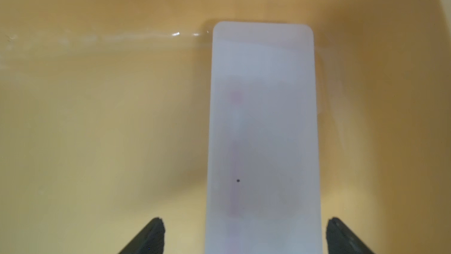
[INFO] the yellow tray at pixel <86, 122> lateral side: left
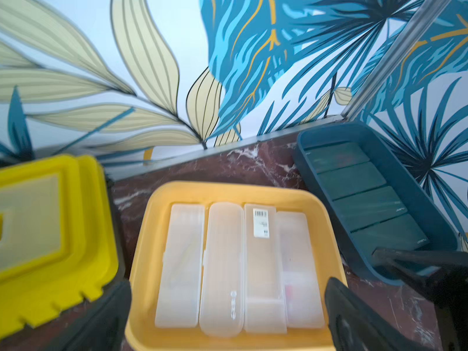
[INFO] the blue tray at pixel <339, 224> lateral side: right
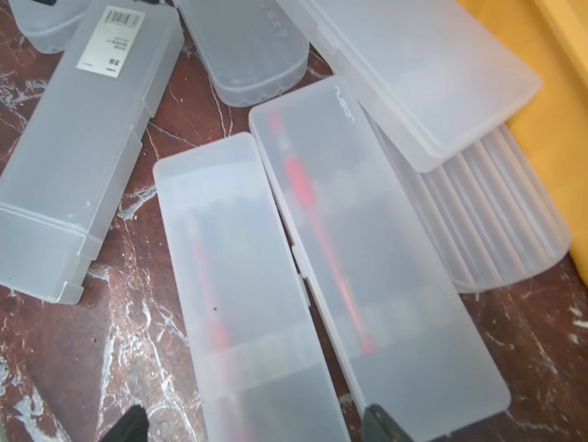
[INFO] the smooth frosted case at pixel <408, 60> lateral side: right
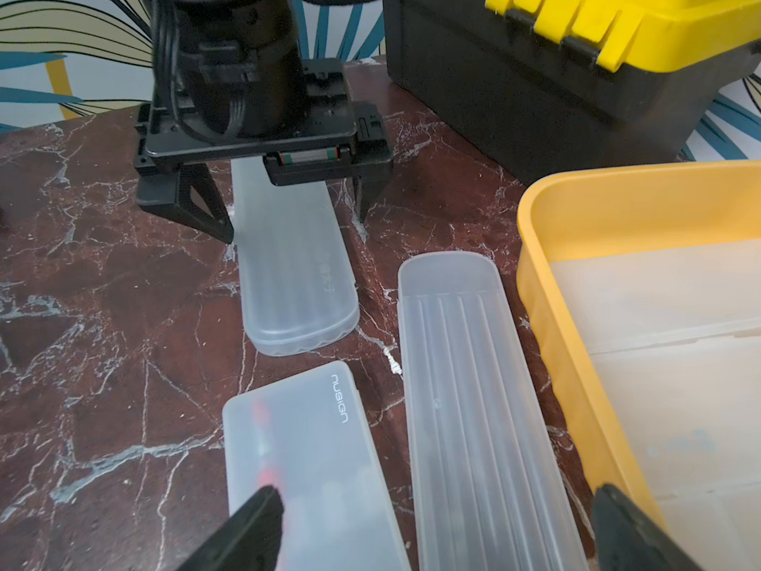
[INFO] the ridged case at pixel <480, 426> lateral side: right
